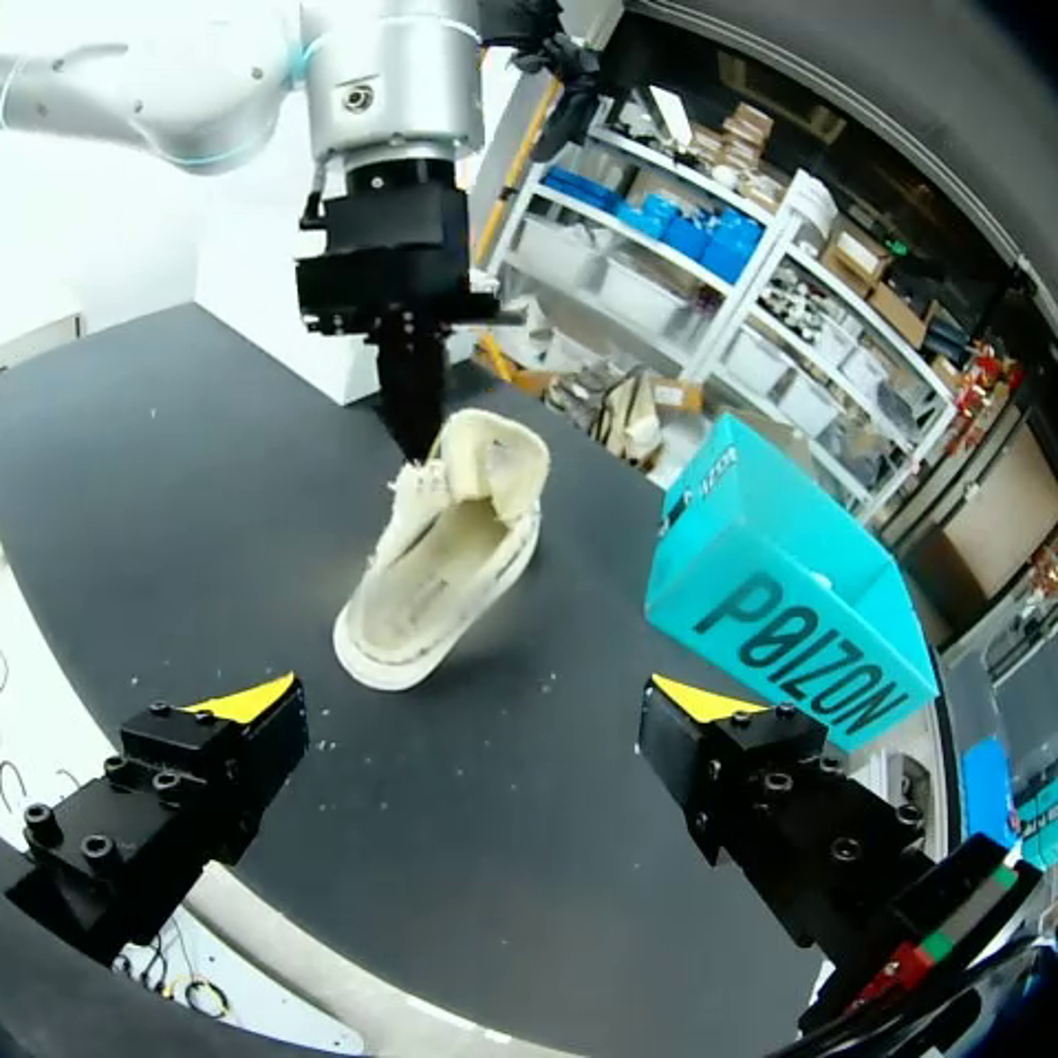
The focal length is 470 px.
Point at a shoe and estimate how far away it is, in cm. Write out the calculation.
Position in the image: (435, 563)
Edge pixels: (390, 691), (506, 419)
Size in pixels = sqrt((506 - 390)^2 + (691 - 419)^2) = 296 px
Real size ≈ 21.8 cm
Distance from the camera = focal length * real size / size in pixels = 470 * 21.8 / 296 = 34.6 cm
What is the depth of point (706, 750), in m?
0.08
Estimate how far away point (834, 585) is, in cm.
58.8
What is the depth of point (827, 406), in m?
1.68
